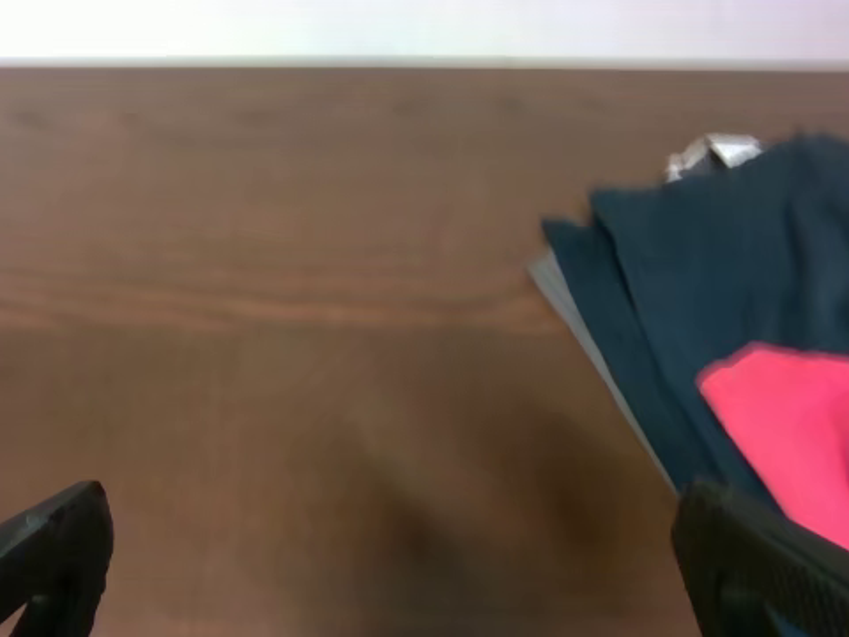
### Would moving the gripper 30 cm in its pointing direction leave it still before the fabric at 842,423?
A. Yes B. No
B.

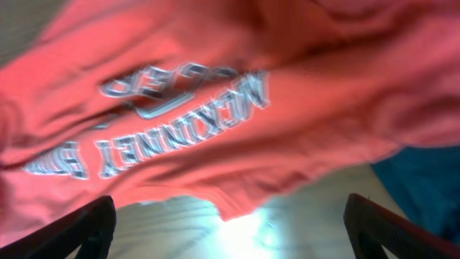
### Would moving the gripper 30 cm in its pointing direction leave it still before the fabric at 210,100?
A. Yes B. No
B.

